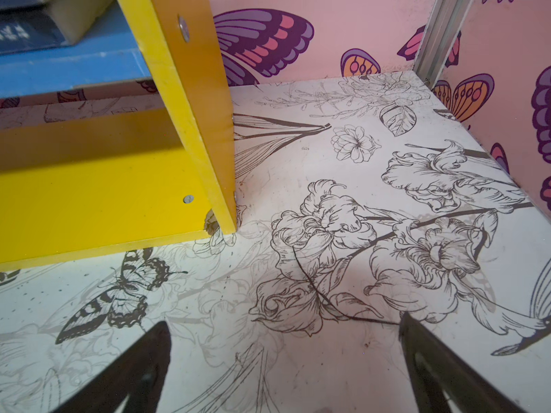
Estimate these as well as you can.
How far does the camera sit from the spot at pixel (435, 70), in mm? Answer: About 379 mm
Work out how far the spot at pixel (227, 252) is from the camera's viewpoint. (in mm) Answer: About 202 mm
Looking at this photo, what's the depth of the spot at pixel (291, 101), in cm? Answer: About 33.2 cm
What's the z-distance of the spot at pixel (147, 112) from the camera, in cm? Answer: About 31.5 cm
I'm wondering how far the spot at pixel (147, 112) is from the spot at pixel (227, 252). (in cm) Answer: About 23.1 cm
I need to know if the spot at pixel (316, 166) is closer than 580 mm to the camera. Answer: Yes
